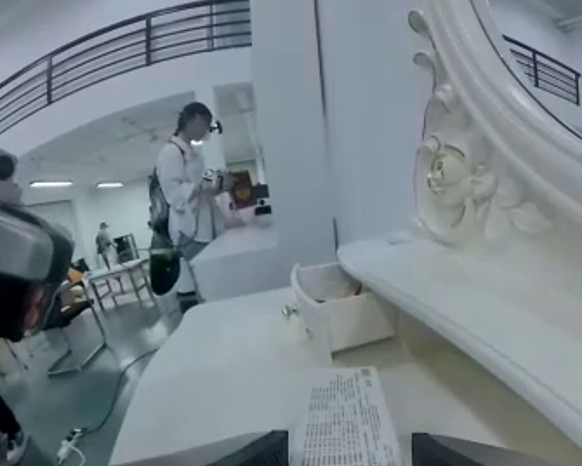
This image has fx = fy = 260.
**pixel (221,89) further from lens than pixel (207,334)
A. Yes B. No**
A. Yes

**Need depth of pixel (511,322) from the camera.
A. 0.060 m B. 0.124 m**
B. 0.124 m

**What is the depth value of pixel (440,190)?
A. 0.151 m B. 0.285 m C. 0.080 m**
B. 0.285 m

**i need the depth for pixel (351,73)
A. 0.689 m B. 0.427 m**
A. 0.689 m

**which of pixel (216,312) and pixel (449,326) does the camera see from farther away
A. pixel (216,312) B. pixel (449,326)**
A. pixel (216,312)

